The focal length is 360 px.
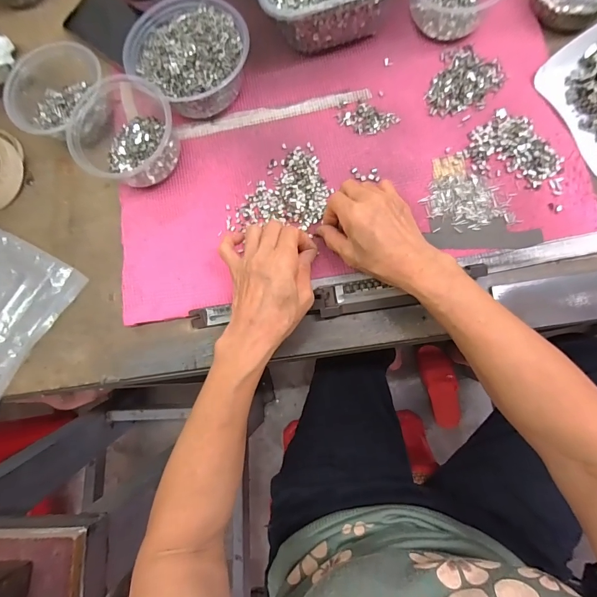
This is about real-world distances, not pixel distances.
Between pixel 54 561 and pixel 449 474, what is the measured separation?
0.510 meters

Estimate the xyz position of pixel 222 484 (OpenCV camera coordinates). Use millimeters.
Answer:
(-68, 167, 316)

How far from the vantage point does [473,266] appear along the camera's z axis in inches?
14.43

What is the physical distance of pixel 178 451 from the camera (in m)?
0.321

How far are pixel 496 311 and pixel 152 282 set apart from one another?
1.159 feet

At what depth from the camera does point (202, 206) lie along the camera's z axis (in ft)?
1.391

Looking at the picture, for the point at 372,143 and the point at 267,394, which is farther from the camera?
the point at 267,394

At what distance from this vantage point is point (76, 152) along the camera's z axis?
38.9cm

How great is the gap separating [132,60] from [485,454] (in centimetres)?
68.2

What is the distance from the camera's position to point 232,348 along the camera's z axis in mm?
317

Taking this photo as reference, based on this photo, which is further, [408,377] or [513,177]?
[408,377]

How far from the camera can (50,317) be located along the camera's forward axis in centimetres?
41.4

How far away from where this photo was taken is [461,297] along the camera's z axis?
306 millimetres

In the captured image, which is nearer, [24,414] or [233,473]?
[233,473]

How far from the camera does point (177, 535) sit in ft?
0.987

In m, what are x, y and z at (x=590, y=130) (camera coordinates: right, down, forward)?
(0.323, -0.185, 0.391)

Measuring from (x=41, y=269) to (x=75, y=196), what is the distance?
0.322 ft

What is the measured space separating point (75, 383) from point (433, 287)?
393 millimetres

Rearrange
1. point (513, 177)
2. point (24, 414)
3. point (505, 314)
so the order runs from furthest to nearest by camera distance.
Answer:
point (24, 414)
point (513, 177)
point (505, 314)

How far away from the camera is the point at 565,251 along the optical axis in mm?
364

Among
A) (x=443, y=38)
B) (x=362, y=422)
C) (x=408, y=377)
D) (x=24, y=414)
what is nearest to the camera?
(x=443, y=38)

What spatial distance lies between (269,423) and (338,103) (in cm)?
86.2

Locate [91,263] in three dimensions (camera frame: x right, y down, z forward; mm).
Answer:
(-244, -41, 429)
